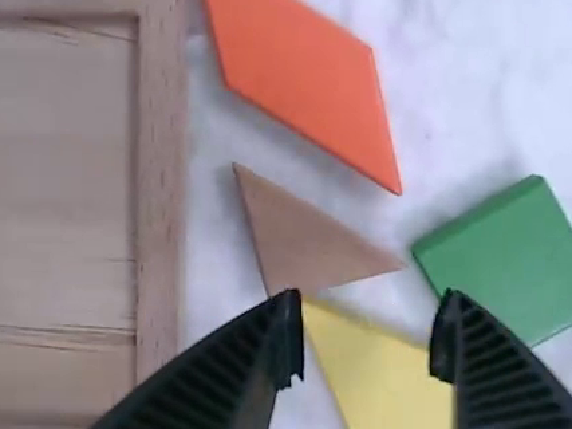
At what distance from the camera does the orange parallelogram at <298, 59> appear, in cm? 13.8cm.
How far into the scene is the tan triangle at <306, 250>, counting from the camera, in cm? 14.4cm.
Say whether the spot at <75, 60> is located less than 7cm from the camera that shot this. No.
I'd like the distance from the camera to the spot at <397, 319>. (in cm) 15.4cm.
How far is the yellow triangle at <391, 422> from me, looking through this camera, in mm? 149mm.
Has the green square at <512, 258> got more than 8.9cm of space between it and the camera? Yes.
